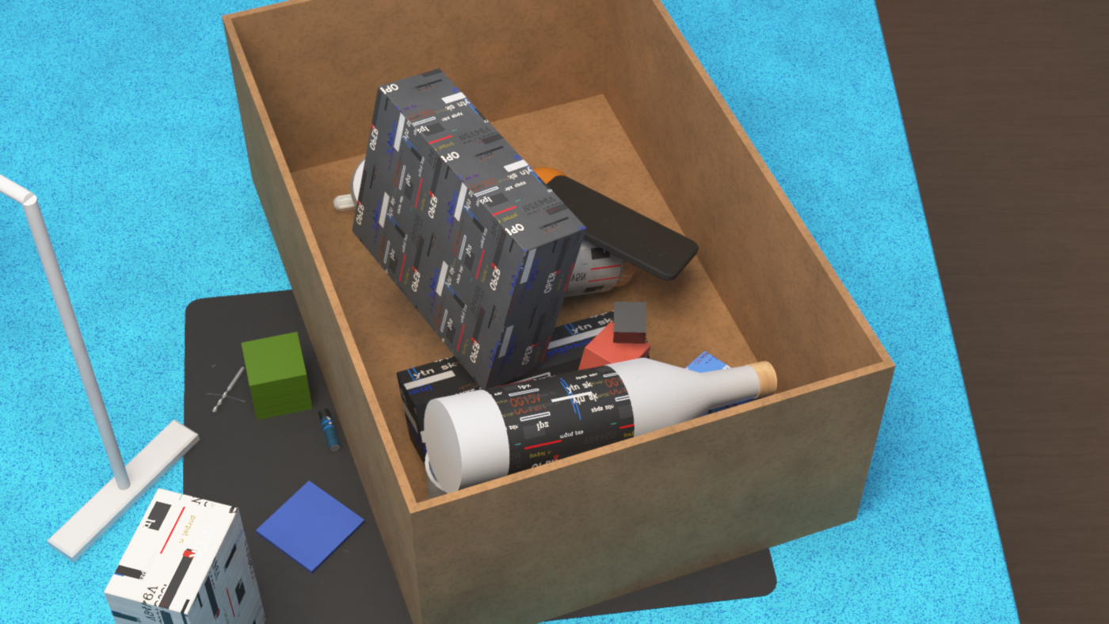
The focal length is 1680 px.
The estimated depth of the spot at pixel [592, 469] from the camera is 1.28 meters.
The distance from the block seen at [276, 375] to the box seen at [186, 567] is 0.30 meters.
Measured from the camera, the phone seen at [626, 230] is 1.59 meters away.
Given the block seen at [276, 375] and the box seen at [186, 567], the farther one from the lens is the block.
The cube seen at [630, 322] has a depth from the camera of 1.43 meters.
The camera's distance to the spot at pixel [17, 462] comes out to 1.52 meters.
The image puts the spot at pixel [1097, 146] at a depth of 2.98 meters.
